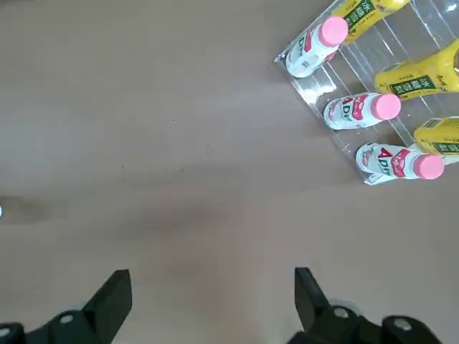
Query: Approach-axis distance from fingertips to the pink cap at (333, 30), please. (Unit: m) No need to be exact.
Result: about 0.27 m
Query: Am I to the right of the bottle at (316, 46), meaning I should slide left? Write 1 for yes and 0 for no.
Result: 0
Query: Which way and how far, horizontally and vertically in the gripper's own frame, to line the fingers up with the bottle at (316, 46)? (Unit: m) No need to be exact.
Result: right: 0.14 m; up: 0.22 m
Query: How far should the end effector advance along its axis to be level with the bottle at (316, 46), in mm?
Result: about 303 mm
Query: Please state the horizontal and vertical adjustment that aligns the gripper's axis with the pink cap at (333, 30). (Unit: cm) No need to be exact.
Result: right: 16 cm; up: 23 cm
